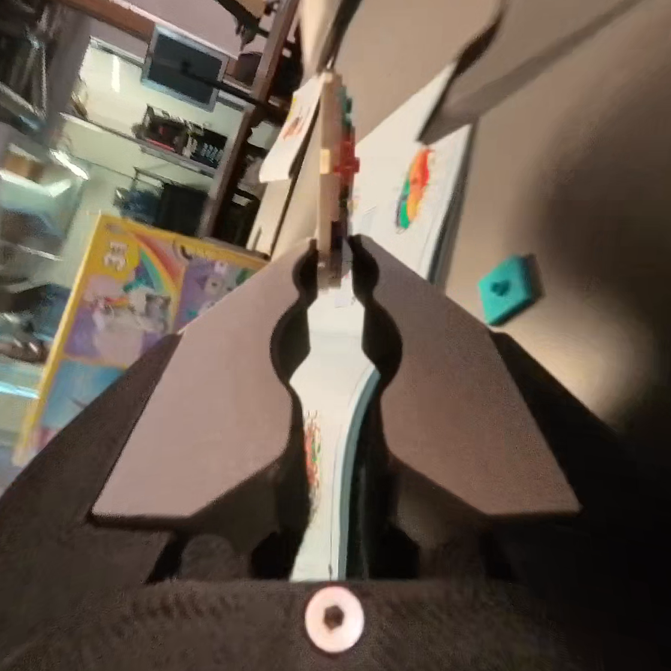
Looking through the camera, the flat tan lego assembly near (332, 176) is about 11 centimetres away.
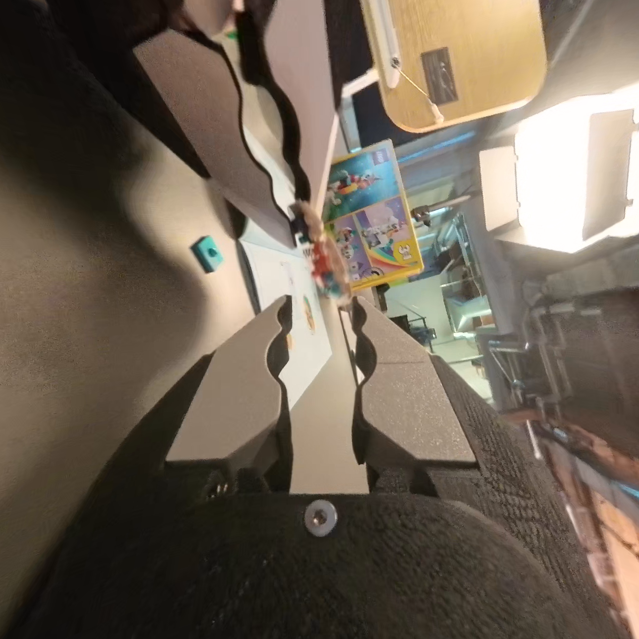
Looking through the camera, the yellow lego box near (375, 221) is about 40 centimetres away.
